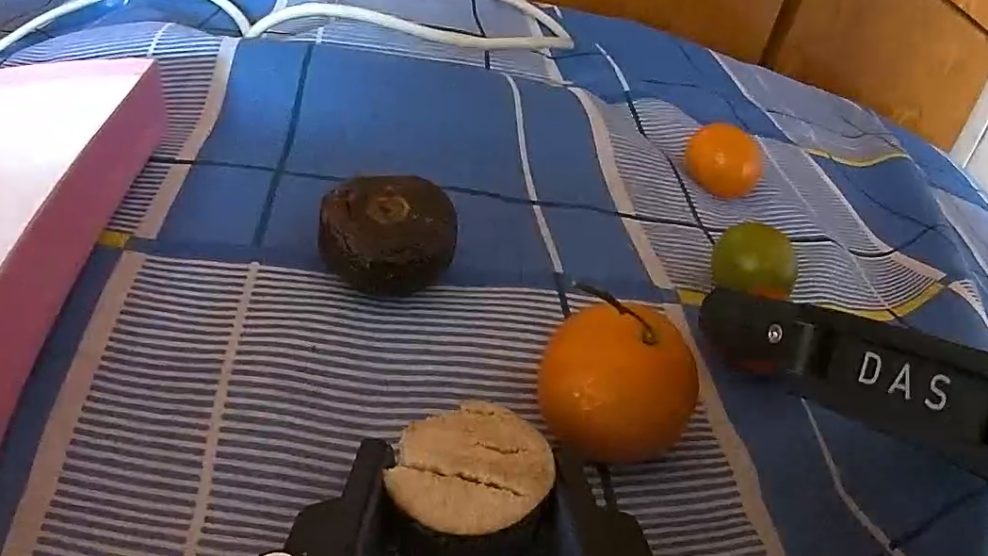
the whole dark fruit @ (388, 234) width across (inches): 1.5
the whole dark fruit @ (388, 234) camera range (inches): 6.0
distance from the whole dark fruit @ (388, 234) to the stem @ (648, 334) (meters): 0.072
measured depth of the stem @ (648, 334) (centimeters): 12.6
